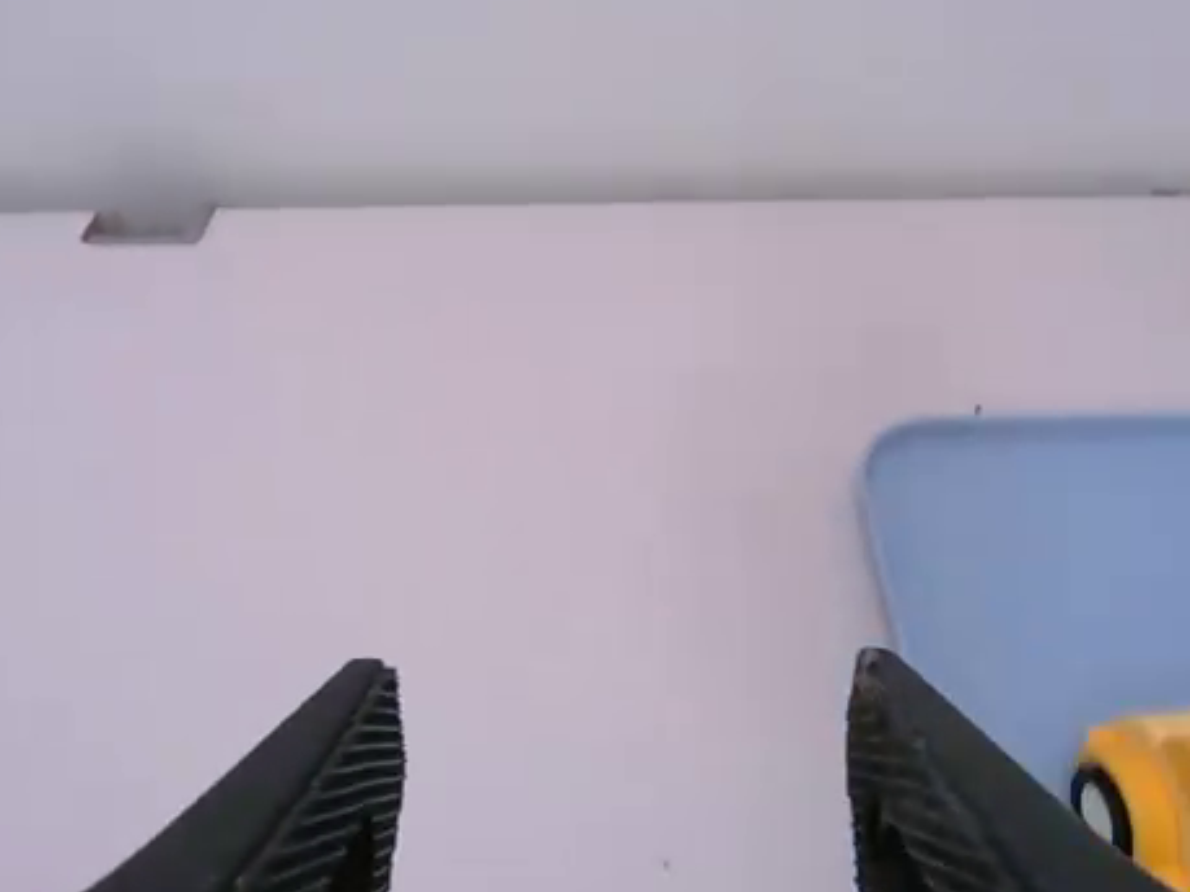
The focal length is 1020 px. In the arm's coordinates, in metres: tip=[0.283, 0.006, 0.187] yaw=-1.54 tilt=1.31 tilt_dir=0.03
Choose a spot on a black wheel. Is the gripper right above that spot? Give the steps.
Black wheel: at (1100, 805)
Going straight down, the gripper lands: below the image
Gap right in the image: about 0.141 m
Gap up in the image: about 0.086 m
Image right, in the arm's axes = (cos(yaw), sin(yaw)) = (cos(-1.54), sin(-1.54)) = (0.031, -1.000)
Image up, in the arm's axes = (-sin(yaw), cos(yaw)) = (1.000, 0.031)
Move = gap right * image right + gap up * image up = 0.141 * (0.031, -1.000) + 0.086 * (1.000, 0.031) = (0.090, -0.138) m
Target = tip + move = (0.283, 0.006) + (0.090, -0.138) = (0.373, -0.132) m
Distance to move = sqrt(0.090^2 + (-0.138)^2) = 0.165 m
Lined up (within 0.02 m)? 0.165 >= 0.02, so no
